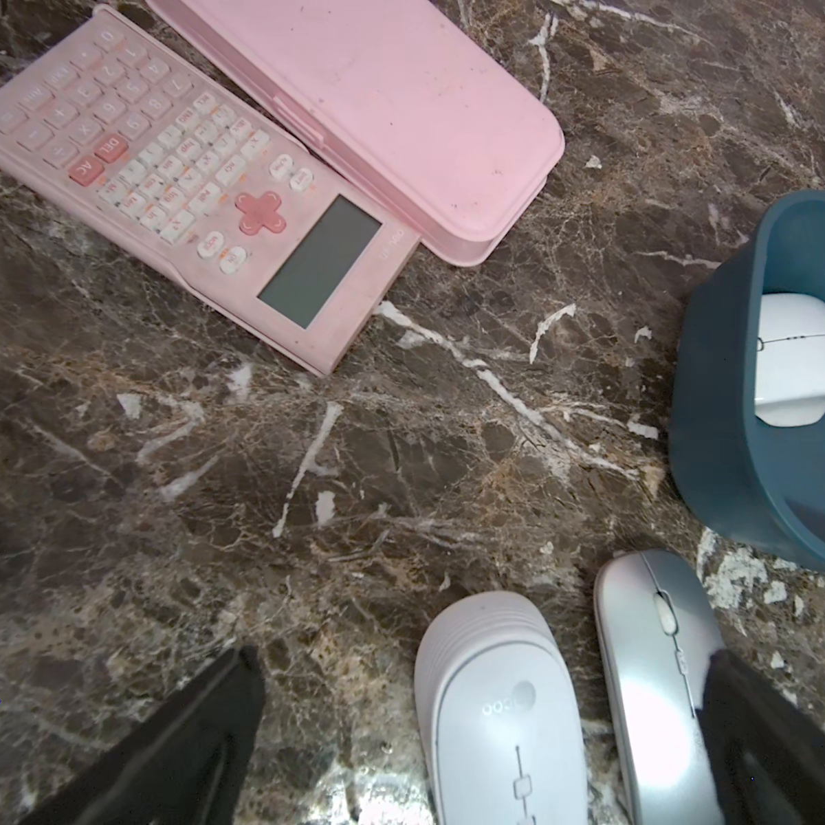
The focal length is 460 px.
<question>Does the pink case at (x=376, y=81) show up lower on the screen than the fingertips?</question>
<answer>no</answer>
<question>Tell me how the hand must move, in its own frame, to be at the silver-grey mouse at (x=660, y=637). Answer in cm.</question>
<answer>right: 7.7 cm, then down: 8.0 cm, then forward: 7.1 cm</answer>
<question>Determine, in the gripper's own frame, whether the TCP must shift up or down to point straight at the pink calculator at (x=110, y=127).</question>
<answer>up</answer>
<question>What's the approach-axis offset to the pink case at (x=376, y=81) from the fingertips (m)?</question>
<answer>around 0.187 m</answer>
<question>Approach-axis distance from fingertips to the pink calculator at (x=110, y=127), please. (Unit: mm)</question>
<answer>around 151 mm</answer>
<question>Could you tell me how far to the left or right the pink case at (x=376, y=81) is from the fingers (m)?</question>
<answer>left: 0.046 m</answer>
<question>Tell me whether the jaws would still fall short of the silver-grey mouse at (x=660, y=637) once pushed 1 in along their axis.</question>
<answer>yes</answer>
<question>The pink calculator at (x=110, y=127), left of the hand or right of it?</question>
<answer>left</answer>
